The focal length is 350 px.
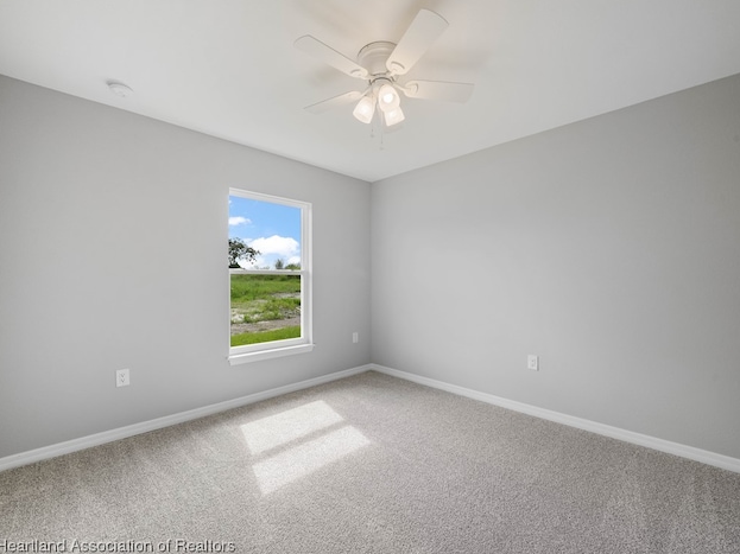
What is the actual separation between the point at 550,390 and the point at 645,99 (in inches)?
88.2

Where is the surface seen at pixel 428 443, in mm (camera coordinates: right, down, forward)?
(412, 1177, 2475)

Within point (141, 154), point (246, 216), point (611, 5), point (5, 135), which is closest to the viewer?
point (611, 5)

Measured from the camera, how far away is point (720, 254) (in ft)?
7.03

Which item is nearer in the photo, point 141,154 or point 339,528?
point 339,528

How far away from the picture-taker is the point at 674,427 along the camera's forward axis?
2.31 metres

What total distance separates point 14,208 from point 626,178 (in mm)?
4011

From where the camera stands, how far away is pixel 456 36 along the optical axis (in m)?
1.78

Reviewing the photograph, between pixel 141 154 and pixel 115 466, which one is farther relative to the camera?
pixel 141 154

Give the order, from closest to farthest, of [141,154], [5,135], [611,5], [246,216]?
[611,5]
[5,135]
[141,154]
[246,216]

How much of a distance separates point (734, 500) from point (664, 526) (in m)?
0.55

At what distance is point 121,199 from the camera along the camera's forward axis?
252 centimetres

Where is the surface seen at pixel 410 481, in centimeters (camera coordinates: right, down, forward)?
(23, 118, 201)

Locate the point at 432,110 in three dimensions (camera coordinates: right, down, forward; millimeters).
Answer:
(457, -1210, 2537)

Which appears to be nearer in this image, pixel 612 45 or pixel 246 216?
pixel 612 45

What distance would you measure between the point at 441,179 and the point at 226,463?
3.09 metres

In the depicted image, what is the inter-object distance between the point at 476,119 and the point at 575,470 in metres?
2.48

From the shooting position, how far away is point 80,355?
7.72ft

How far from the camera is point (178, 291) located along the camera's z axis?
280 cm

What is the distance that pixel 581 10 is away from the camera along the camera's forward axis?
62.9 inches

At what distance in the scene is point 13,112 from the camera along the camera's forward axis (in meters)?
2.12

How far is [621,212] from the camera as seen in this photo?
251 cm

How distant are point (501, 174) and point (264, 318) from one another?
8.66ft
